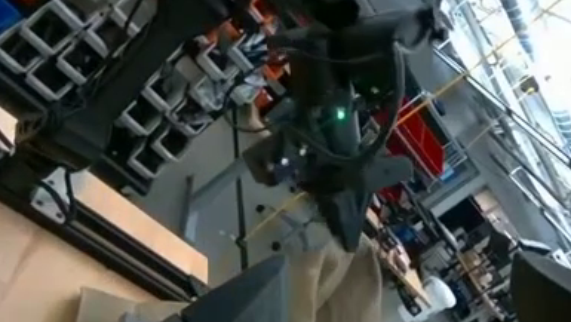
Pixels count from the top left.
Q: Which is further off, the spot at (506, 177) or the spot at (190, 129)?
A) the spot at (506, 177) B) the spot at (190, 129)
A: A
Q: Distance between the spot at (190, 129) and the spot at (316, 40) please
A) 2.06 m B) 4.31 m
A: A
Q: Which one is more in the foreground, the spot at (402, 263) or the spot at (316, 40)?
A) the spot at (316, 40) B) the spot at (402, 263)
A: A
